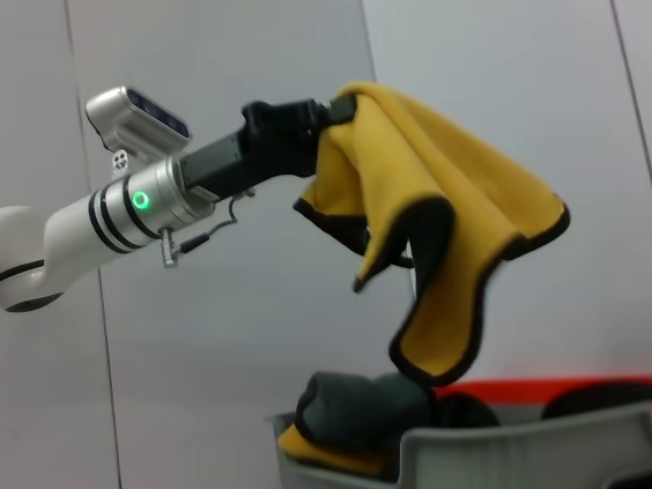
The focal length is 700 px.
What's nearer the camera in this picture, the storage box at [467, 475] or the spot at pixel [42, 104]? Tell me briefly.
It's the storage box at [467, 475].

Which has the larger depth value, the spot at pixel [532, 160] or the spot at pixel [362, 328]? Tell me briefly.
The spot at pixel [362, 328], it's more distant.

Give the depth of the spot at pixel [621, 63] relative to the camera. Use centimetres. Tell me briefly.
Close to 61.1 centimetres.

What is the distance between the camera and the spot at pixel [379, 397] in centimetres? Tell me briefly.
It's roughly 59.6 centimetres from the lens.

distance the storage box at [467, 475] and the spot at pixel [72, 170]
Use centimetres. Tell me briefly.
About 53.2 centimetres apart.

